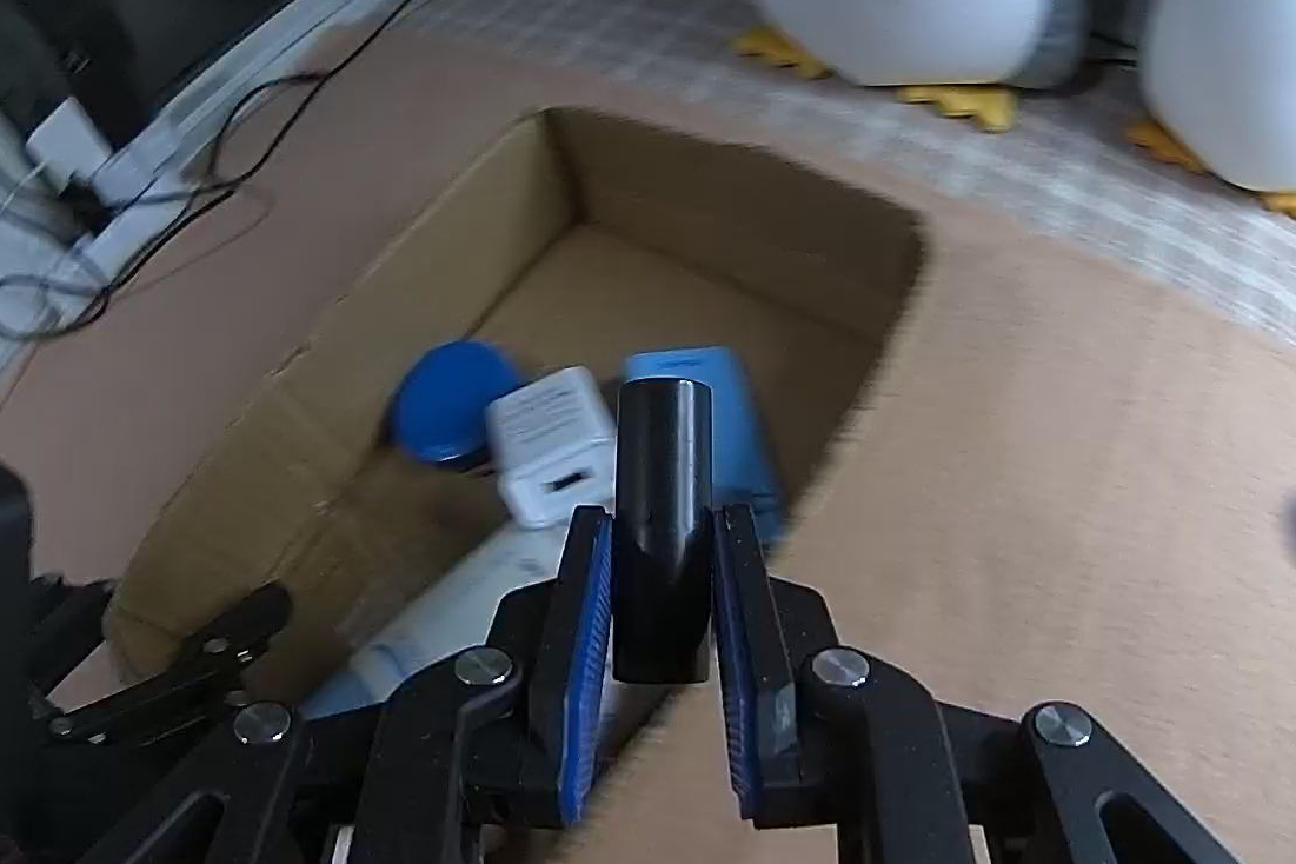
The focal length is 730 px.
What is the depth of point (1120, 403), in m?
0.224
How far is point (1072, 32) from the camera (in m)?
0.282
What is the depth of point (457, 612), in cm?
19.5
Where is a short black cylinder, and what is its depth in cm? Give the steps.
Position in the image: (659, 529)
Endpoints: (662, 379), (662, 684)
Size in pixels = 684 − 379 = 305 px
Real size ≈ 5.1 cm
Depth = focal length × real size / size in pixels = 730 × 5.1 / 305 = 12.2 cm
